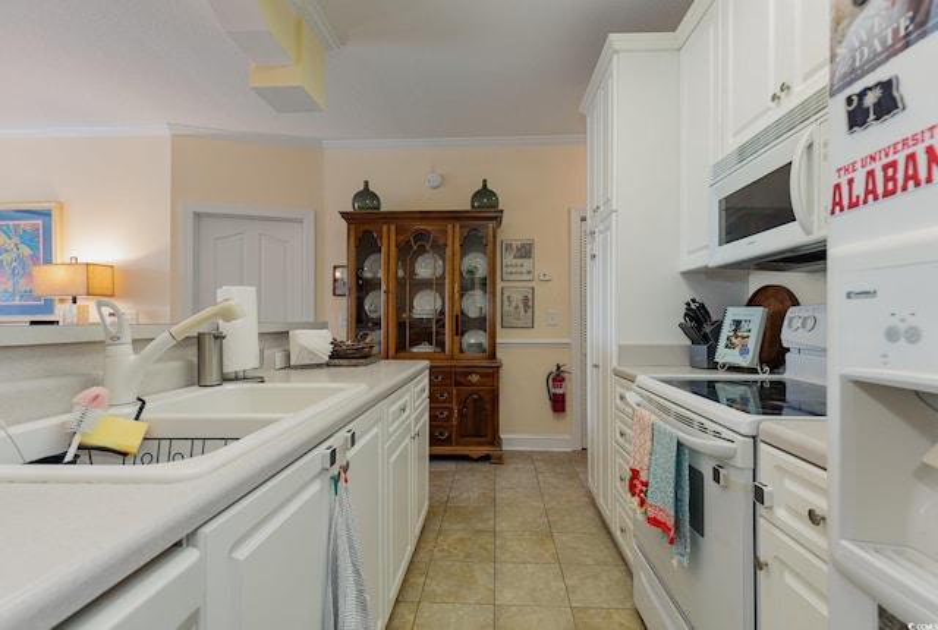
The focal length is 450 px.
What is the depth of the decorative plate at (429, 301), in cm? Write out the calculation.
Opposite edges: (412, 303), (442, 303)
Physical size ~ 23.4 cm
Size in the image = 442 - 412 = 30 px
Distance from the camera = focal length * physical size / size in the image = 450 * 23.4 / 30 = 351.0 cm
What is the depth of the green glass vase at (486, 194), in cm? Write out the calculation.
Opposite edges: (484, 178), (484, 209)
Physical size ~ 24.0 cm
Size in the image = 209 - 178 = 31 px
Distance from the camera = focal length * physical size / size in the image = 450 * 24.0 / 31 = 348.4 cm
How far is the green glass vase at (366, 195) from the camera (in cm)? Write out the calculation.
Opposite edges: (366, 179), (366, 211)
Physical size ~ 24.4 cm
Size in the image = 211 - 179 = 32 px
Distance from the camera = focal length * physical size / size in the image = 450 * 24.4 / 32 = 343.1 cm
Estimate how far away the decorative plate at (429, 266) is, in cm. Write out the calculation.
Opposite edges: (414, 265), (444, 265)
Physical size ~ 23.3 cm
Size in the image = 444 - 414 = 30 px
Distance from the camera = focal length * physical size / size in the image = 450 * 23.3 / 30 = 349.5 cm
